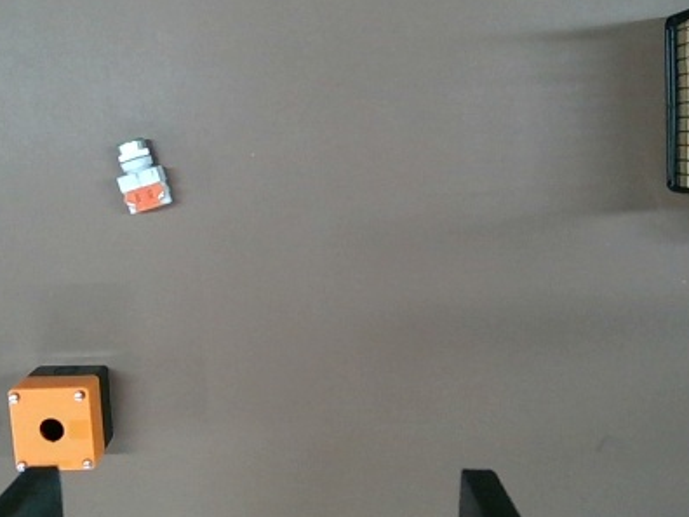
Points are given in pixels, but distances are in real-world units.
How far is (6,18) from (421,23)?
371mm

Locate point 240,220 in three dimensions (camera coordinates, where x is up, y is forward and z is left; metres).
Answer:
(0.036, 0.622, 0.097)

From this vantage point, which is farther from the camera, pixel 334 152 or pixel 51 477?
pixel 334 152

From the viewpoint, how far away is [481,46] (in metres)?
0.614

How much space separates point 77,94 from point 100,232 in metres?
0.126

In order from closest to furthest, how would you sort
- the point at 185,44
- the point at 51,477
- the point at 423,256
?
the point at 51,477
the point at 185,44
the point at 423,256

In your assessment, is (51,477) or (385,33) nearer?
(51,477)

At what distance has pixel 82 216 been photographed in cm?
61.0

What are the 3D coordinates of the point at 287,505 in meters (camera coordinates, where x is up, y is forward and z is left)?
(-0.247, 0.673, 0.057)

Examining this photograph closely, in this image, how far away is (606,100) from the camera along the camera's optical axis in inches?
24.86

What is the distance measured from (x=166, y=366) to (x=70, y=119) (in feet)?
0.809

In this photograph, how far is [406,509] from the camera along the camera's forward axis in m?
0.683

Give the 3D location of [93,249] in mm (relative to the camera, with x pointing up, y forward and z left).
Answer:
(8, 616, 235)

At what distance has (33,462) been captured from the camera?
1.912 ft

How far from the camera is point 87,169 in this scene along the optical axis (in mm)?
603

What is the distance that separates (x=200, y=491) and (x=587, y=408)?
0.391 metres

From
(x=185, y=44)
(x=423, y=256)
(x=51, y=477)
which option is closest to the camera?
(x=51, y=477)

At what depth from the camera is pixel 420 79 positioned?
61.5 centimetres

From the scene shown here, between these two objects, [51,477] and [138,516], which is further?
[138,516]

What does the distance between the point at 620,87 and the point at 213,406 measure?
48.5cm

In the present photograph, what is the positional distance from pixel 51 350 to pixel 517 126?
1.597ft

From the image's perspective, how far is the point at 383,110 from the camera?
0.616 m

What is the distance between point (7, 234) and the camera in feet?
1.992
